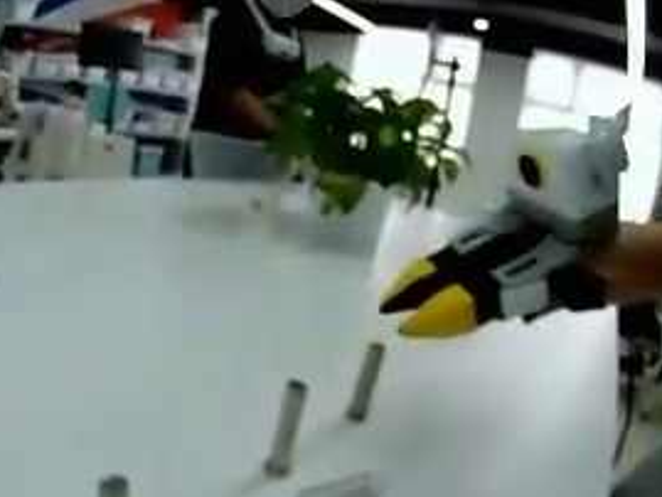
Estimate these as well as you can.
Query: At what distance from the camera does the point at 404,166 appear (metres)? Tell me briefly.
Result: Estimated at 0.92 metres.
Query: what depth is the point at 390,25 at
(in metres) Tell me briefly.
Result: 5.50 metres.
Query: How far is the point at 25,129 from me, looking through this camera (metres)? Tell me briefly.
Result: 2.47 metres from the camera.
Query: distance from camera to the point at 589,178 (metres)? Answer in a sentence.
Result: The point at 589,178 sits about 0.30 metres away.
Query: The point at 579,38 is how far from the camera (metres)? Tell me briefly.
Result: Depth: 4.42 metres.
